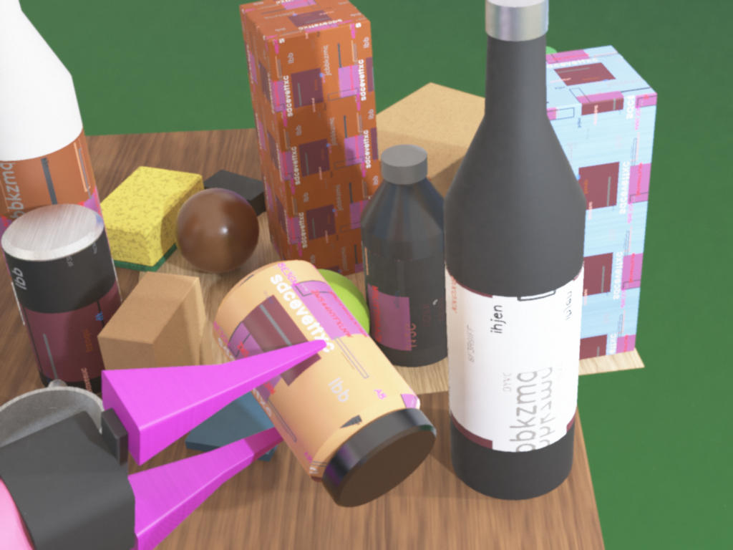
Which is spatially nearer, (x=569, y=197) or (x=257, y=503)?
(x=569, y=197)

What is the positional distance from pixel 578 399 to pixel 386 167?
1.493m

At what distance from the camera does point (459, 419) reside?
0.673 metres

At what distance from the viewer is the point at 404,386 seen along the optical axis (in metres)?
0.567

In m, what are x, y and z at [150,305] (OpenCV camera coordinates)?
(-0.141, 0.020, 0.745)

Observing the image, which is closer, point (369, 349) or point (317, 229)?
point (369, 349)

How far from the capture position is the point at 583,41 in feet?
11.462

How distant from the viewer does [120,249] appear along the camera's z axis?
90.8cm

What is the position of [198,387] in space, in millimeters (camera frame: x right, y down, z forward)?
(-76, 51, 516)

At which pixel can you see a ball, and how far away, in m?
[216,230], 0.861 m

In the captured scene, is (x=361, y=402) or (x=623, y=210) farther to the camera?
(x=623, y=210)

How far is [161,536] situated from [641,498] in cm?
148.1

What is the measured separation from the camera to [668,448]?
2.016 m

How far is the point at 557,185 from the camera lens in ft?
1.904

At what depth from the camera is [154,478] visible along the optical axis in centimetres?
57.7

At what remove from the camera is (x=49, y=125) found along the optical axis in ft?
2.499

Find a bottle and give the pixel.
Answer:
(514,275)

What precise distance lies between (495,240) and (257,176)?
0.485 meters

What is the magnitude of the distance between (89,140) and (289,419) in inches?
24.94
